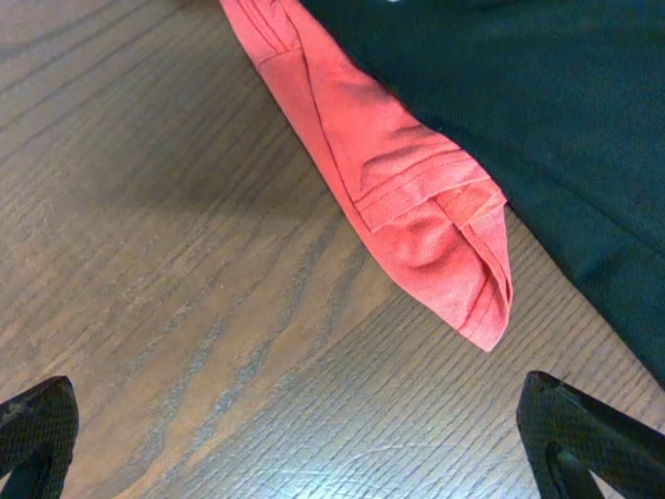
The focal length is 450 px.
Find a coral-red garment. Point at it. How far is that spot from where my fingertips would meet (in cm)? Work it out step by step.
Where the fingertips would meet: pixel (292, 412), depth ~ 9.5 cm
Coral-red garment: pixel (419, 196), depth ~ 21.3 cm
Ahead = object depth - fingertip depth = 21.3 - 9.5 = 11.8 cm
Right of the fingertips ~ 5.9 cm
Down from the fingertips ~ -5.9 cm
Total distance = sqrt(ahead**2 + right**2 + down**2) = sqrt(11.8**2 + 5.9**2 + (-5.9)**2) = 14.5 cm
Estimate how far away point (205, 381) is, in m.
0.230
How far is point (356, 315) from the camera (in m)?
0.229
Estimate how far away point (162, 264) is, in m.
0.240
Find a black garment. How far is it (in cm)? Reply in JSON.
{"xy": [579, 89], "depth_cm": 22.7}
